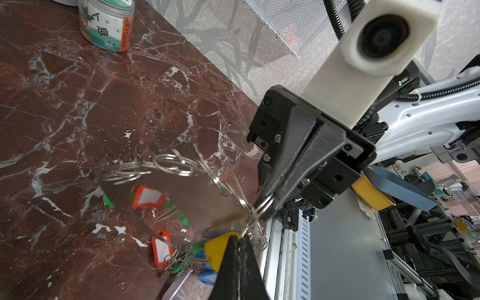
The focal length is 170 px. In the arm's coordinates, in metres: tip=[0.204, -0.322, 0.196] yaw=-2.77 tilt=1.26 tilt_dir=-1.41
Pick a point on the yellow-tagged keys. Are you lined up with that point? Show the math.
Yellow-tagged keys: pixel (217, 250)
Where the gripper would land if it went straight down: (155, 283)
Gap right in the picture ≈ -0.004 m
Gap up in the picture ≈ 0.001 m
Picture right, in the arm's axes = (cos(yaw), sin(yaw)) = (cos(-2.77), sin(-2.77)) = (-0.932, -0.363)
Picture up, in the arm's axes = (-sin(yaw), cos(yaw)) = (0.363, -0.932)
Move = gap right × picture right + gap up × picture up = -0.004 × (-0.932, -0.363) + 0.001 × (0.363, -0.932) = (0.004, 0.001) m
New position = tip + move = (0.204, -0.322) + (0.004, 0.001) = (0.208, -0.321) m
Distance to move = √(0.004² + 0.001²) = 0.004 m
Lined up (within 0.02 m)? 0.004 < 0.02, so yes
